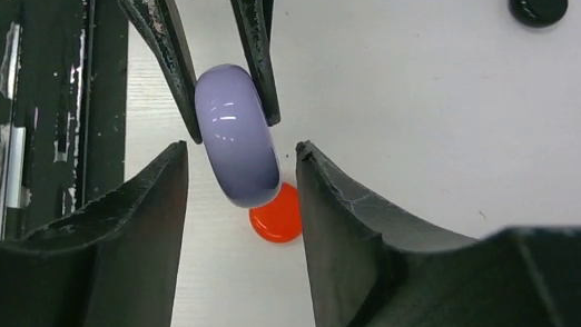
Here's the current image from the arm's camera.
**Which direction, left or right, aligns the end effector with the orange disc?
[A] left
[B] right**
B

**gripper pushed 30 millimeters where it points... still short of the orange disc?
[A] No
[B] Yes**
B

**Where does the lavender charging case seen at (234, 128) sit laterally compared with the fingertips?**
Left: 2 millimeters

